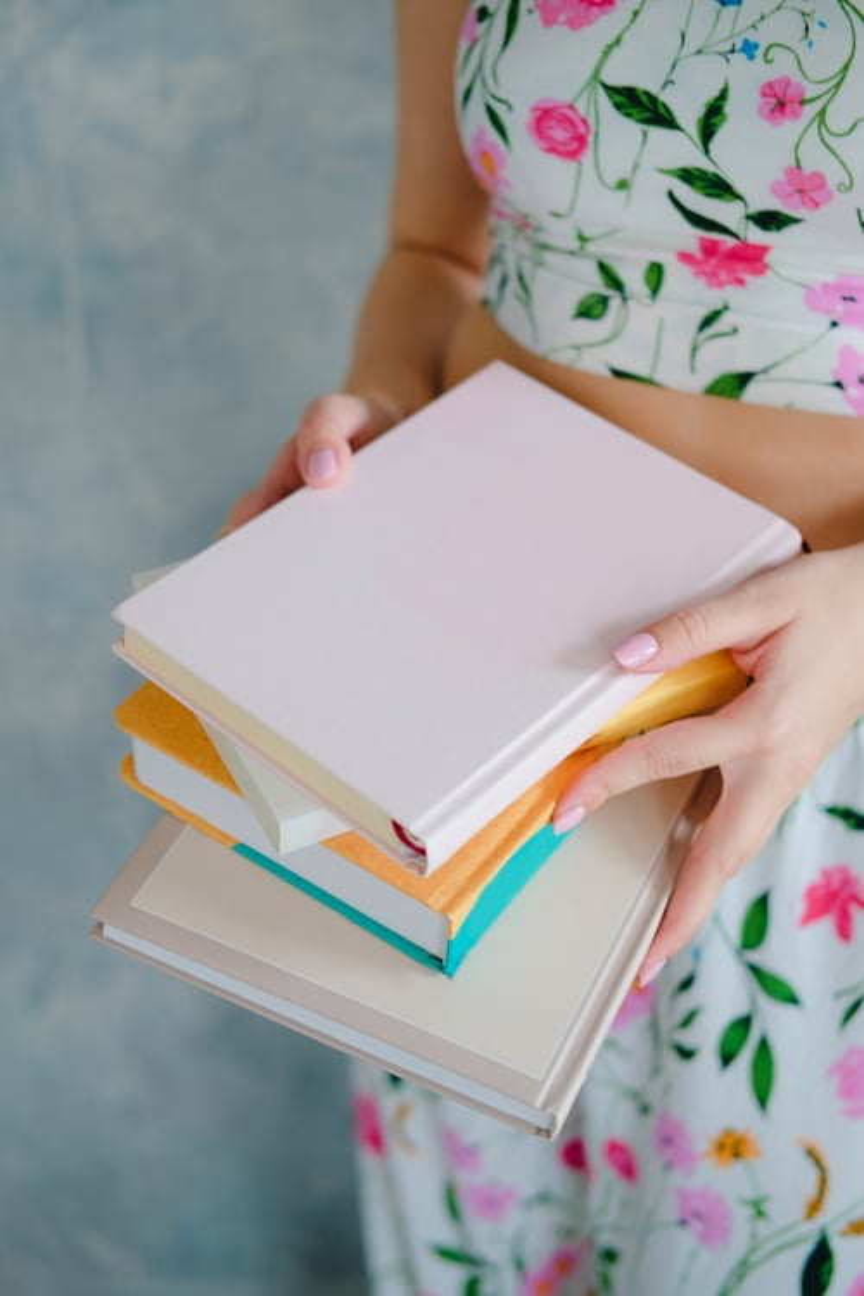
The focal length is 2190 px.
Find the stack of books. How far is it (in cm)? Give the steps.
Position in the image: (431, 743)
Edge pixels: (306, 1029), (571, 406)
Apparent size = √((571 - 306)² + (1029 - 406)²) = 677 px
Physical size ≈ 21.7 cm
Depth = focal length · physical size / apparent size = 2190 · 21.7 / 677 = 70.2 cm
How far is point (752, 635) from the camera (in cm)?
69.1
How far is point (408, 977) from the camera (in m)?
0.707
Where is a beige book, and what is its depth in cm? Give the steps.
Position in the image: (410, 1004)
Edge pixels: (94, 932), (638, 958)
Apparent size = √((638 - 94)² + (958 - 932)²) = 545 px
Physical size ≈ 17.7 cm
Depth = focal length · physical size / apparent size = 2190 · 17.7 / 545 = 71.1 cm
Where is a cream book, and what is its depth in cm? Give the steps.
Position in the image: (443, 607)
Edge pixels: (199, 711), (733, 493)
Apparent size = √((733 - 199)² + (711 - 493)²) = 577 px
Physical size ≈ 18.2 cm
Depth = focal length · physical size / apparent size = 2190 · 18.2 / 577 = 69.1 cm
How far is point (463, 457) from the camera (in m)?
0.745
